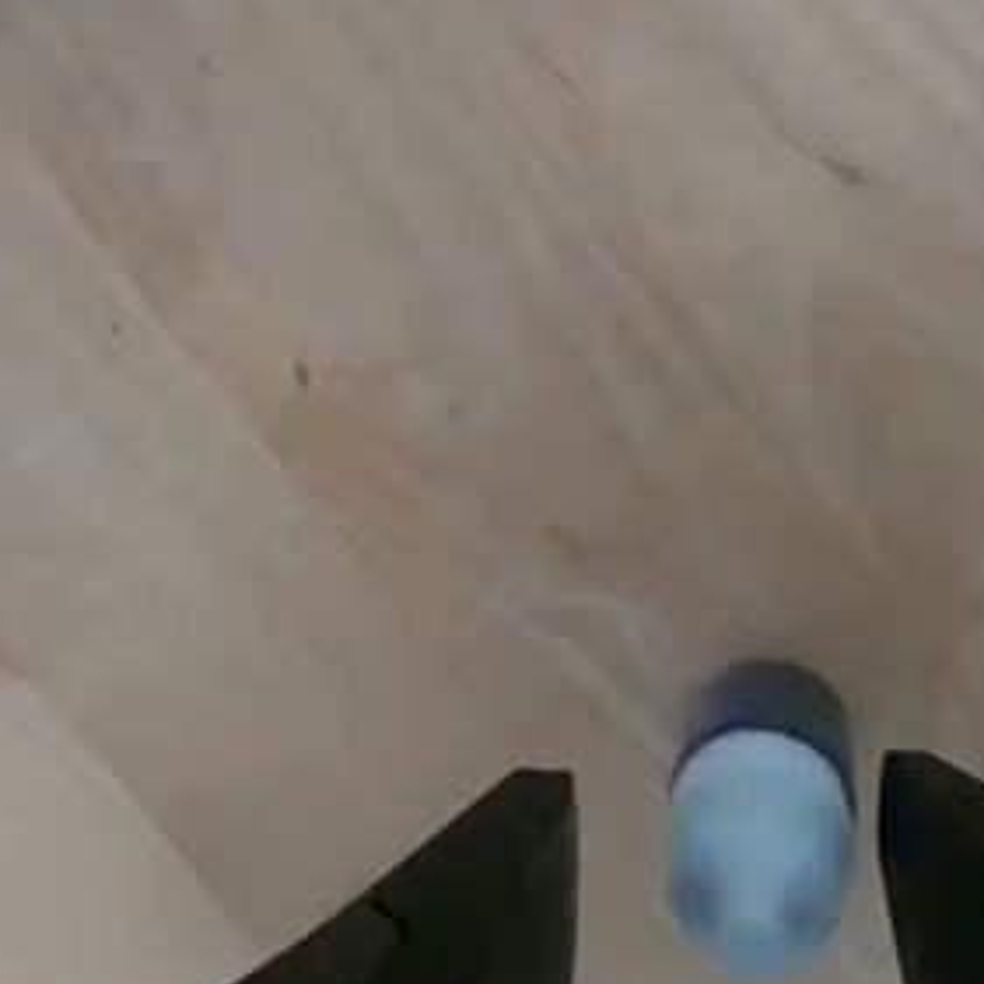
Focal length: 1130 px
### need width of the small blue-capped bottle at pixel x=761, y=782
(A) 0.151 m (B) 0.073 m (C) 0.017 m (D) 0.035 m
(C) 0.017 m

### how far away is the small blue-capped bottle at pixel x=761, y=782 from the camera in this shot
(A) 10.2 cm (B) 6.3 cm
(A) 10.2 cm

